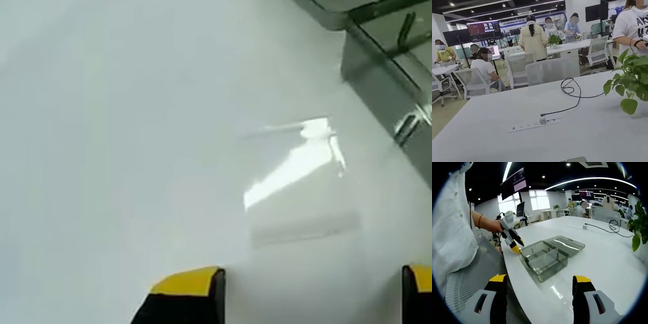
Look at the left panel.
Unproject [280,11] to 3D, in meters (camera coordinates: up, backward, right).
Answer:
(0.108, -0.182, 0.040)

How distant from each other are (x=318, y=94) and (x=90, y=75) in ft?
0.57

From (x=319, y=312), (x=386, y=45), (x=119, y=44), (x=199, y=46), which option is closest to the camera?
(x=319, y=312)

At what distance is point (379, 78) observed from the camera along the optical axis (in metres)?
0.11

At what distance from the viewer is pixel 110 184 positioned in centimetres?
16.8

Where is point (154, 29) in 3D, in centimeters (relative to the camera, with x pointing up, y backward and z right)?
(10.1, -20.8, -5.5)

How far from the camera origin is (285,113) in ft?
0.50

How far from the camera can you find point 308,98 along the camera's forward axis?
5.97 inches

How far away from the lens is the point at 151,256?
0.15m

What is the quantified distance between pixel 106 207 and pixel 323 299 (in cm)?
12.8

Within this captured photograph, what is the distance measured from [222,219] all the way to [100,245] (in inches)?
3.09

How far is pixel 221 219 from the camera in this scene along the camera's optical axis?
5.60 inches

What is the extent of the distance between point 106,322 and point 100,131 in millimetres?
118

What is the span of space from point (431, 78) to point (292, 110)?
0.301 feet

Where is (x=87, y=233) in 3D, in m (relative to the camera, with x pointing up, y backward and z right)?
(-0.043, -0.162, -0.082)

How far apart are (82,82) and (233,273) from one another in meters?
0.18

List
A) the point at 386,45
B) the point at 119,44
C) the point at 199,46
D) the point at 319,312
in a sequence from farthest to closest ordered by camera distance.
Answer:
the point at 119,44
the point at 199,46
the point at 386,45
the point at 319,312

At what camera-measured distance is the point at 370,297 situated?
10.9 centimetres

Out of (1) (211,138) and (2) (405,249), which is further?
(1) (211,138)

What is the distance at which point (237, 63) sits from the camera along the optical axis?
0.17 metres

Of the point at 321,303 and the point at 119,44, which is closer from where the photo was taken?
the point at 321,303

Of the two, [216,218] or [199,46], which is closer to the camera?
[216,218]

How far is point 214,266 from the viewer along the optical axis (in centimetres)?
12.9
